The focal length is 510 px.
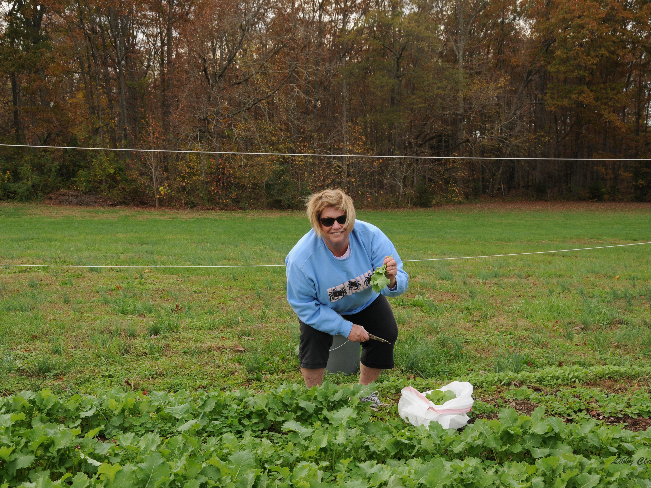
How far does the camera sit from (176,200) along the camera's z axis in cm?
2221

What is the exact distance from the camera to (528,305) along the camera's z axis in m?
5.60

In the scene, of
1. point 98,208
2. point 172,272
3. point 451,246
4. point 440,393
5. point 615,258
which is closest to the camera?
point 440,393

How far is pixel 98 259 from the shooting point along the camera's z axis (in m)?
8.60

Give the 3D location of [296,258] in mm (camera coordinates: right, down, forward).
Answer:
(-177, 90, 3154)

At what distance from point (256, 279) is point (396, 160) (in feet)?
64.8

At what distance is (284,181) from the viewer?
2255 cm

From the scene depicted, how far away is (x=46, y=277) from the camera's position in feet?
23.0

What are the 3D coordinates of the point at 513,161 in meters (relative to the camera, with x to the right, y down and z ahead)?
(11.43, -5.03, 31.19)

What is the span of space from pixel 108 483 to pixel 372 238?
2.05 metres

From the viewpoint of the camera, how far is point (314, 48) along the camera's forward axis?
2339 cm

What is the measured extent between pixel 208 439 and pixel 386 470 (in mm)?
845

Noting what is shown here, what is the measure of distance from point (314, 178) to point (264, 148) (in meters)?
2.61

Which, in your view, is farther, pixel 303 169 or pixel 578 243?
pixel 303 169

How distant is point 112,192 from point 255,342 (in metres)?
20.5

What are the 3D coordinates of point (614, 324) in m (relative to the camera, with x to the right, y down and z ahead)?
(2.78, 0.77, 4.92)

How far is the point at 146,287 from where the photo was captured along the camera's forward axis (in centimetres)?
648

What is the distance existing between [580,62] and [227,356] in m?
29.7

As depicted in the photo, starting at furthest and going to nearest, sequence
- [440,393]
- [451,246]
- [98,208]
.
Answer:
[98,208] → [451,246] → [440,393]

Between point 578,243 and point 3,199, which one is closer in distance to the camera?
point 578,243

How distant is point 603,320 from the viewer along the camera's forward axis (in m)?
4.96

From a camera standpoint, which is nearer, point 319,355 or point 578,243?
point 319,355

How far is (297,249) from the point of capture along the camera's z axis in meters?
3.21
